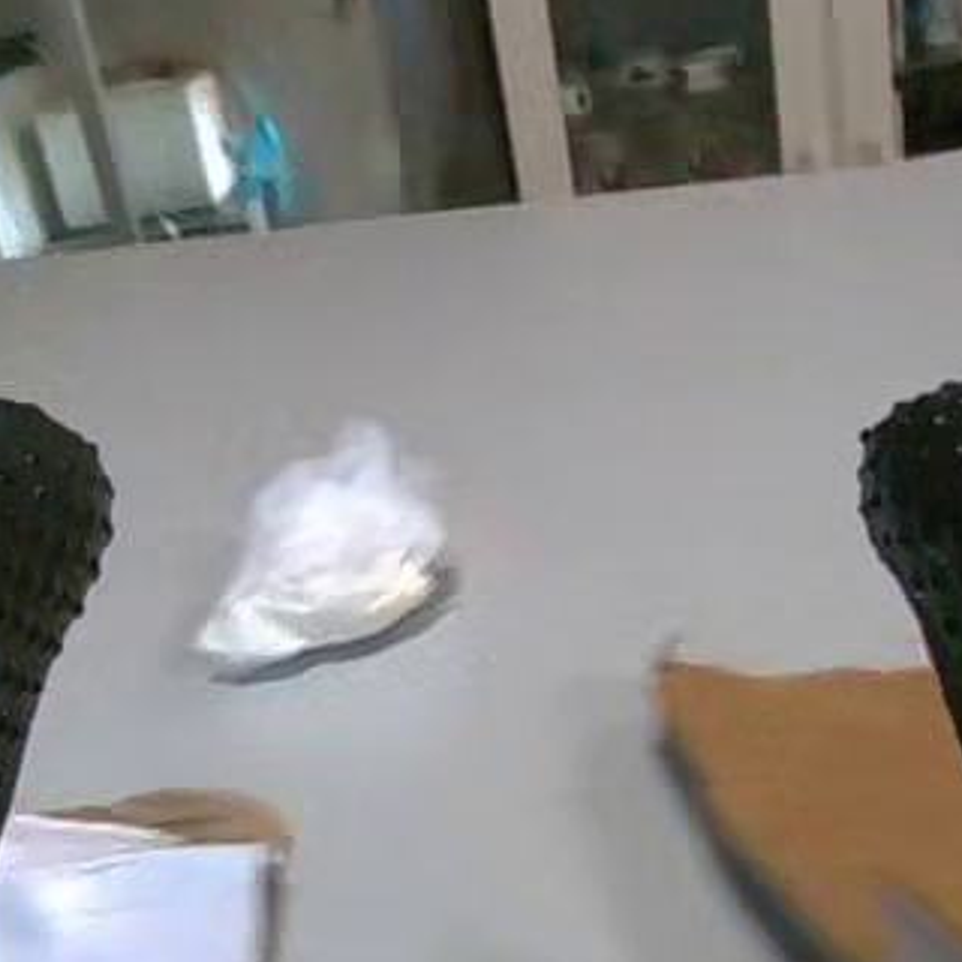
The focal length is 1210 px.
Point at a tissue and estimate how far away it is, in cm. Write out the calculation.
Position in the image: (326, 554)
Opposite edges: (193, 646), (421, 490)
Size in the image = √((421 - 193)² + (646 - 490)²) = 276 px
True size ≈ 6.9 cm
Distance from the camera = focal length · true size / size in the image = 1210 · 6.9 / 276 = 30.2 cm
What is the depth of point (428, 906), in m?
0.218
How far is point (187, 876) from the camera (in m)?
0.218
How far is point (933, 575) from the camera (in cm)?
9.4
